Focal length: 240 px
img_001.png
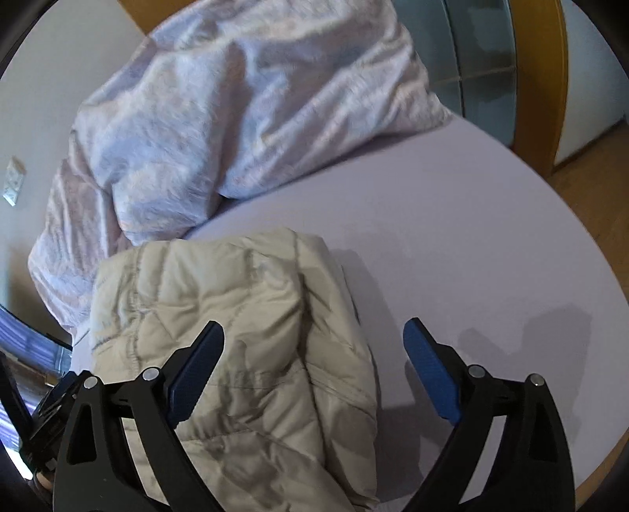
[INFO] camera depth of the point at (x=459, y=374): 3 inches
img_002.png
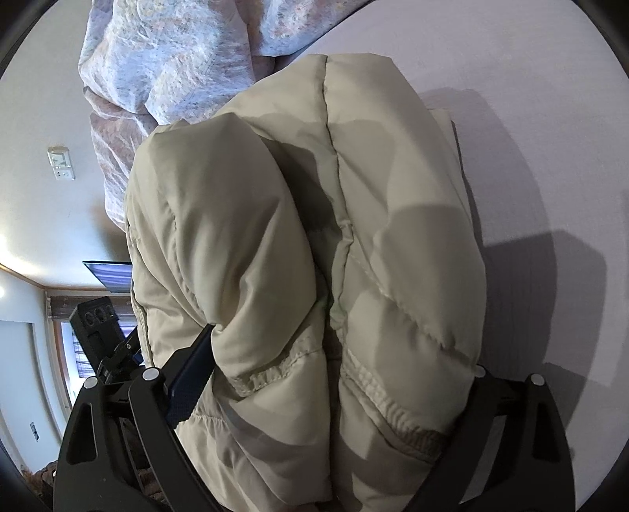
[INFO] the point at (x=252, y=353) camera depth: 3 inches
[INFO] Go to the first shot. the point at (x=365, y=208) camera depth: 9 inches
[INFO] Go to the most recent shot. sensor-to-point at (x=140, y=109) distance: 11 inches
